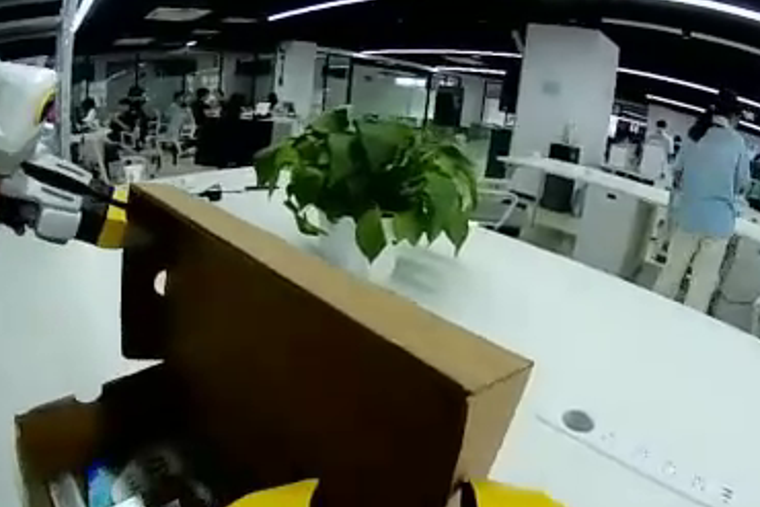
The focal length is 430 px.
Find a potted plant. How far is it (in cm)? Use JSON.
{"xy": [362, 183], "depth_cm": 61.7}
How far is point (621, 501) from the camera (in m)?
0.35
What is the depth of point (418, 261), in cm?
88.2
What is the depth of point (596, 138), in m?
4.91
